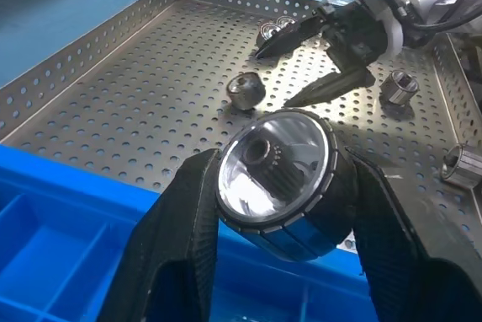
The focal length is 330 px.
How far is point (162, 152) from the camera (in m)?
0.275
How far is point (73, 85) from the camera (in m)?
0.328
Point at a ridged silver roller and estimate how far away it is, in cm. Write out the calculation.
Location: (466, 164)
Edge pixels: (458, 186), (471, 146)
Span in the image = √((471 − 458)² + (186 − 146)²) = 42 px
Real span ≈ 3.6 cm
Distance from the camera = focal length × real span / span in the image = 330 × 3.6 / 42 = 28.3 cm
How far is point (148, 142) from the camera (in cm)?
28.3
